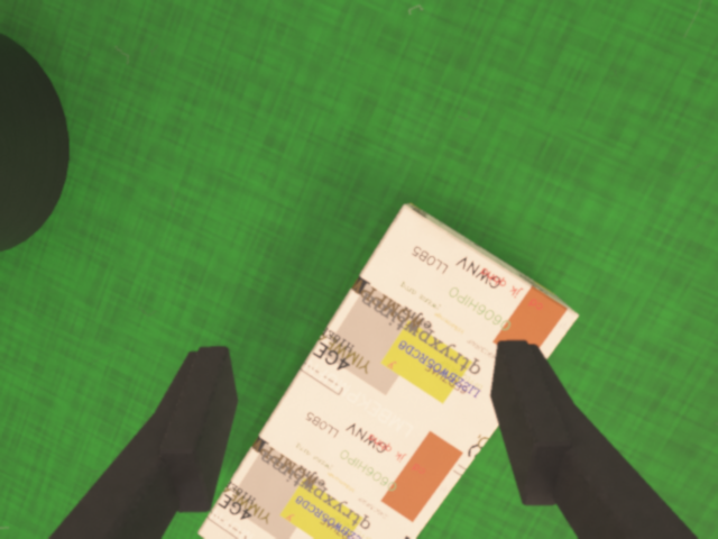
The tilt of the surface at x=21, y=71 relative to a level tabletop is 90 degrees.
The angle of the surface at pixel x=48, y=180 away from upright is 0 degrees.
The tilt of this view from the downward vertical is 11 degrees.
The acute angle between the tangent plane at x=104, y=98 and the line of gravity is 90 degrees.
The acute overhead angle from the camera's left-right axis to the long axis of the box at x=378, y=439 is 58 degrees.
